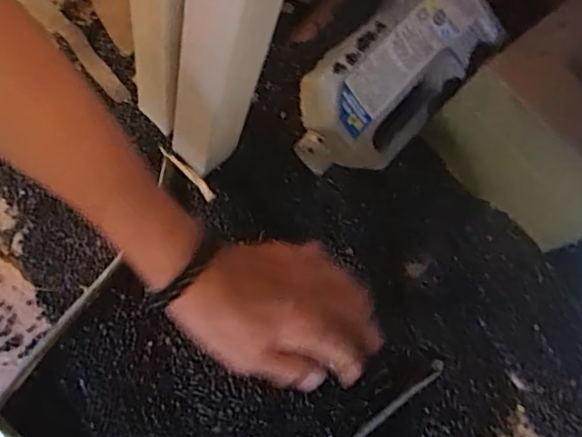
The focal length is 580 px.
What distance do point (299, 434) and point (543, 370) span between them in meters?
0.212

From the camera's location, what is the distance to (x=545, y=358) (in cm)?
50.8

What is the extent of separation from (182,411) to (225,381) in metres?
0.036

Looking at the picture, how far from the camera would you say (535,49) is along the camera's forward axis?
468mm

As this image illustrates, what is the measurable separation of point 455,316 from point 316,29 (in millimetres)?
267

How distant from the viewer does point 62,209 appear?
0.485 meters

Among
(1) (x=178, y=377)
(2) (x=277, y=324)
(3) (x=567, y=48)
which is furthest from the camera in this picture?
(3) (x=567, y=48)

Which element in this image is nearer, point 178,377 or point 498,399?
point 178,377

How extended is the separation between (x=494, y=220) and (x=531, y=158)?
0.076 m

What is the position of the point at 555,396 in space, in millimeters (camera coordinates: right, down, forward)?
(205, 137, 503)

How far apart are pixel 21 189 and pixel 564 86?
1.483ft

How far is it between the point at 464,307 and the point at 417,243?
0.063 meters

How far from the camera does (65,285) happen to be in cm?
46.8

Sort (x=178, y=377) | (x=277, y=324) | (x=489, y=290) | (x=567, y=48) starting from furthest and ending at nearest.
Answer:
(x=489, y=290), (x=567, y=48), (x=178, y=377), (x=277, y=324)

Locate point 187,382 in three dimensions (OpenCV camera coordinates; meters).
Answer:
(-0.077, 0.118, 0.429)

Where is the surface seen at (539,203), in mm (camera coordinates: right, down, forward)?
(198, -15, 496)

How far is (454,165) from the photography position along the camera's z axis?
1.764 feet

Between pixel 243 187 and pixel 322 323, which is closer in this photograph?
pixel 322 323

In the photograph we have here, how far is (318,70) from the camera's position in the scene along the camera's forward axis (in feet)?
1.574

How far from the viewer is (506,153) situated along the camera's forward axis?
492 millimetres

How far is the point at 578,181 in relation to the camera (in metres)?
0.459

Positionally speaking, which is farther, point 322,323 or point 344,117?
point 344,117

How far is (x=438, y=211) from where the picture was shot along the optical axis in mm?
535
